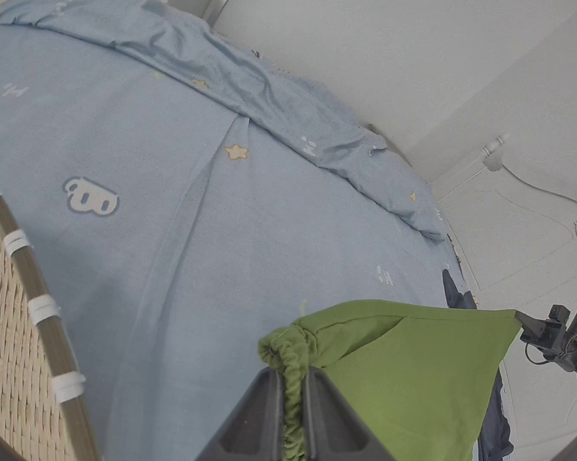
The surface at <197, 111> sits 30cm from the camera.
Between the surface at <233, 321> and the surface at <453, 79>, the nearer to the camera turns out to be the surface at <233, 321>.
In this photo, of the surface at <140, 325> and the surface at <214, 294>, the more distant one is the surface at <214, 294>.
In the depth comparison of the surface at <393, 172> and the surface at <206, 108>, the closer one is the surface at <206, 108>.
